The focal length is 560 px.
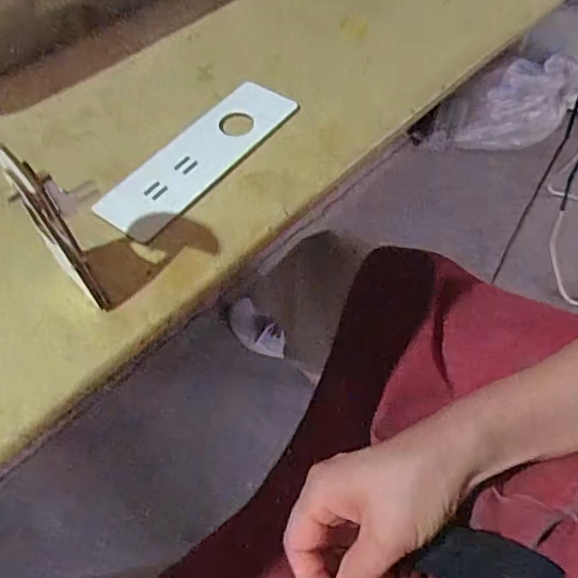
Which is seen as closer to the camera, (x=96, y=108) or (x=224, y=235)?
(x=224, y=235)

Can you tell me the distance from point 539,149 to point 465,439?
4.075 feet

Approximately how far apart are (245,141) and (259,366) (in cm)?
74.1

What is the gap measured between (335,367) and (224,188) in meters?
0.25

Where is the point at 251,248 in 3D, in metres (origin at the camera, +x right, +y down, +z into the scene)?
(-0.021, -0.023, 0.316)

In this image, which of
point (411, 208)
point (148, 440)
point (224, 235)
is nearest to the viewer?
point (224, 235)

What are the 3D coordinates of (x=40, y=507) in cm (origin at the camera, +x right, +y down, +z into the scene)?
(-42.6, 37.4, 96.2)

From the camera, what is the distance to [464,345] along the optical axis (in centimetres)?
48.1

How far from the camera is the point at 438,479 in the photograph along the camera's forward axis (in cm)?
31.7

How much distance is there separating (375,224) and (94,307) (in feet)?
3.31

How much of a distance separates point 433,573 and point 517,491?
68 mm

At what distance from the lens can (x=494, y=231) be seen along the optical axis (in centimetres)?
125.5

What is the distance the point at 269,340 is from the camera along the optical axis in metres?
1.05

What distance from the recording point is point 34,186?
0.847 feet

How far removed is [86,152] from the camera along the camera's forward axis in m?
0.36

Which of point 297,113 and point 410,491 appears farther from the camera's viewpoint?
point 297,113

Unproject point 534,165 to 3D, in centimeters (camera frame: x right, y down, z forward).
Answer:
(60.0, -30.1, 137.4)

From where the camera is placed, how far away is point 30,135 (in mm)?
367

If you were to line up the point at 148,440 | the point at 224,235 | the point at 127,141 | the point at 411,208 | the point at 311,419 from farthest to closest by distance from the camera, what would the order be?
the point at 411,208 → the point at 148,440 → the point at 311,419 → the point at 127,141 → the point at 224,235

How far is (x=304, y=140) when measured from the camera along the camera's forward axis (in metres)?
0.36

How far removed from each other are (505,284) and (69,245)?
1.14 meters

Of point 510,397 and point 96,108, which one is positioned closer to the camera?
point 510,397

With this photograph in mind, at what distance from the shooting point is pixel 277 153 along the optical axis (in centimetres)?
35.6
